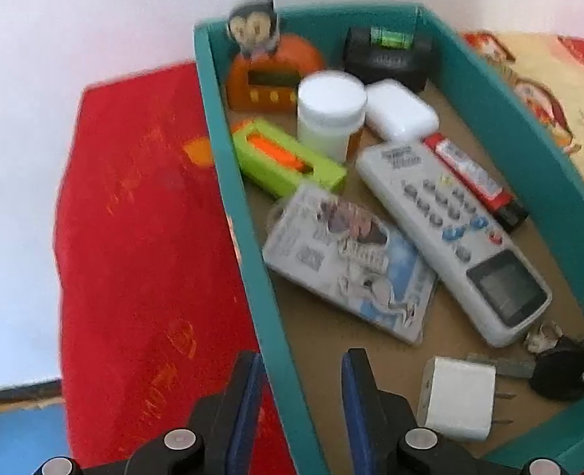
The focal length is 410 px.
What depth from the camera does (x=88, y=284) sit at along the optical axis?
0.682 feet

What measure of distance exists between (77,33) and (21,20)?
53mm

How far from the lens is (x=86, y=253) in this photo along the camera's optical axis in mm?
219

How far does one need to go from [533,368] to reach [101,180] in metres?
0.281

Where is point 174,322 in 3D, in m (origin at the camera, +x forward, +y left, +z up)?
(0.196, 0.059, -0.042)

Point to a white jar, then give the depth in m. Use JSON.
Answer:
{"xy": [330, 108], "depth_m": 0.219}

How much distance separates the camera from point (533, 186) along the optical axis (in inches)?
8.62

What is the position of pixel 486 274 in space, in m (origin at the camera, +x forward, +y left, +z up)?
(0.186, -0.096, -0.018)

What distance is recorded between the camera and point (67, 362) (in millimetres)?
183

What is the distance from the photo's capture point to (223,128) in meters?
0.197

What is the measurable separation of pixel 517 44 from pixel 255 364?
0.434 m

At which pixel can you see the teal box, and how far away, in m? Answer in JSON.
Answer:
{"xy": [525, 121], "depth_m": 0.209}

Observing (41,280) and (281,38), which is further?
(41,280)

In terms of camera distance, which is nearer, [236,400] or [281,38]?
[236,400]

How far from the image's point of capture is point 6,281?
0.475 meters

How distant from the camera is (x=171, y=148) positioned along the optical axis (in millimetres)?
261

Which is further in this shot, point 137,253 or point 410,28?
point 410,28

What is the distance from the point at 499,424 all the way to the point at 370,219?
0.125 metres

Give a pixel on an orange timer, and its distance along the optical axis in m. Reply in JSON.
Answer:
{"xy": [273, 74], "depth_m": 0.254}

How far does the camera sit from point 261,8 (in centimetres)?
21.8
